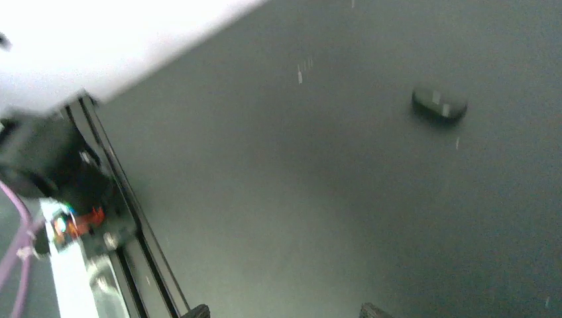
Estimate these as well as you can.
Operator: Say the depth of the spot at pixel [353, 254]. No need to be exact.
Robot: Relative to the camera, the spot at pixel [353, 254] sits at a depth of 29 centimeters.
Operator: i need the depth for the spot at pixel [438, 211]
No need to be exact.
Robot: The distance between the lens and the spot at pixel [438, 211] is 29 centimeters.
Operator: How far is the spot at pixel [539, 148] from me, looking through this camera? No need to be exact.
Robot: The distance between the lens and the spot at pixel [539, 148] is 31 centimeters.
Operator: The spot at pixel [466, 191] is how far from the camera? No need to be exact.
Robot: The camera sees the spot at pixel [466, 191] at a depth of 30 centimeters.
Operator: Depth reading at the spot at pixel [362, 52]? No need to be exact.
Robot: The camera is separated from the spot at pixel [362, 52] by 46 centimeters.
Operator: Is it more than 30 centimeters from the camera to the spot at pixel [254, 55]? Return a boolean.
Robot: True
